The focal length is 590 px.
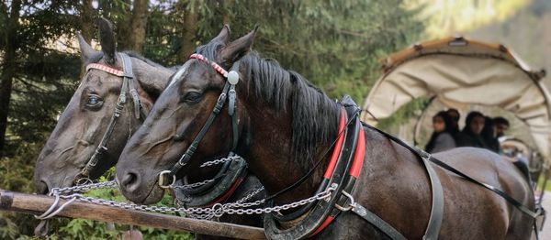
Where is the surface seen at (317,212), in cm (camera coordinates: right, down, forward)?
(21, 46, 293)

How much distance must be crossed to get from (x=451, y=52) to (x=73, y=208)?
4.47 m

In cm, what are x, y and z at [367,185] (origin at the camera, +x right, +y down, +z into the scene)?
(47, 34, 303)

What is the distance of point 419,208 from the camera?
3.17 meters

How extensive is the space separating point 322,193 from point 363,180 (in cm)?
24

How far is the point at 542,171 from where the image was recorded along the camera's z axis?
21.9 ft

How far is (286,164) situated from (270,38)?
5061mm

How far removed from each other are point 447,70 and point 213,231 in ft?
12.8

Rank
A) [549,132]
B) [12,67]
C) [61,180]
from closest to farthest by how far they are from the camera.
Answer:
[61,180] → [549,132] → [12,67]

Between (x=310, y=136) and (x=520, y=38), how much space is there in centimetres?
2961

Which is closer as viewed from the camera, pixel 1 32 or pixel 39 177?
pixel 39 177

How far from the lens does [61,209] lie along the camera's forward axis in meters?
2.73

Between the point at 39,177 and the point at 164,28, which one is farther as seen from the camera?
the point at 164,28

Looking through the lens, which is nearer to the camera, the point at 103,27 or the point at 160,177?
the point at 160,177

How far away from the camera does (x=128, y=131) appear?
135 inches

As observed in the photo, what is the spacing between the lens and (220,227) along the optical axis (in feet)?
10.5

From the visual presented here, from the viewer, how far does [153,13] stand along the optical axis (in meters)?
7.08

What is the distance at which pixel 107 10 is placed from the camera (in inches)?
232

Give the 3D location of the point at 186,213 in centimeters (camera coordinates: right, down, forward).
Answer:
(-55, 59, 369)

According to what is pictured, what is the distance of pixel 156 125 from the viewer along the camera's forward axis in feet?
8.83

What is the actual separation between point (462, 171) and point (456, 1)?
17234 millimetres

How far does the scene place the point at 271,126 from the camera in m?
2.92

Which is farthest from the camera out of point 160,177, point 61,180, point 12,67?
point 12,67
